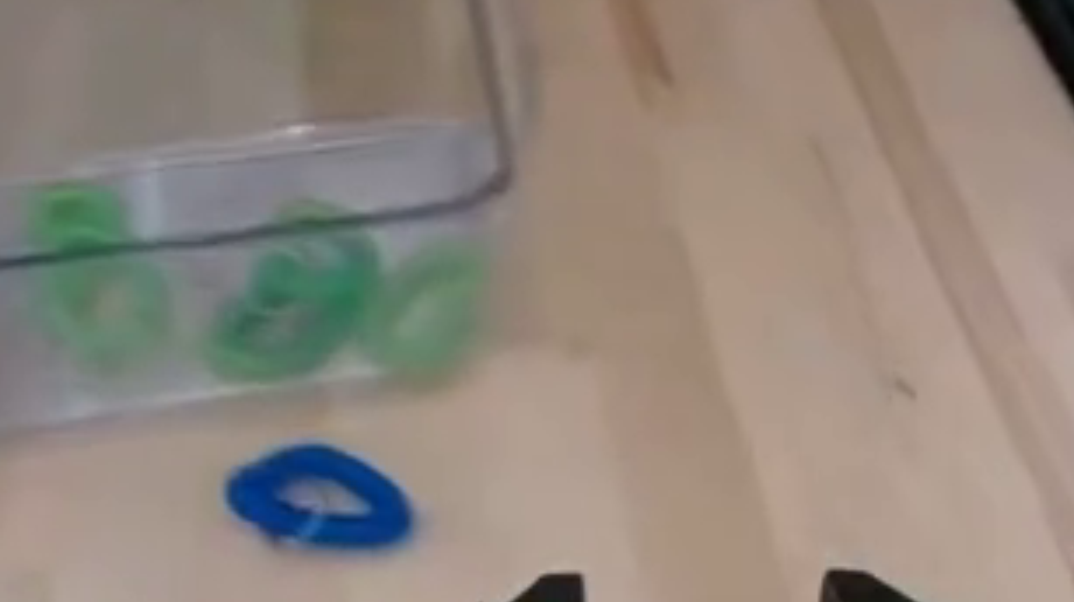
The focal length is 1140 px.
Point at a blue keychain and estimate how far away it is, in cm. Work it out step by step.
Pixel: (302, 463)
Edges: (225, 497), (404, 497)
Size in the image = 404 - 225 = 179 px
Physical size ~ 6.0 cm
Distance from the camera = focal length * physical size / size in the image = 1140 * 6.0 / 179 = 38.2 cm
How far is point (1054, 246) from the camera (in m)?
0.456
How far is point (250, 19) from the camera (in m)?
0.513
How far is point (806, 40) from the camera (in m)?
0.516
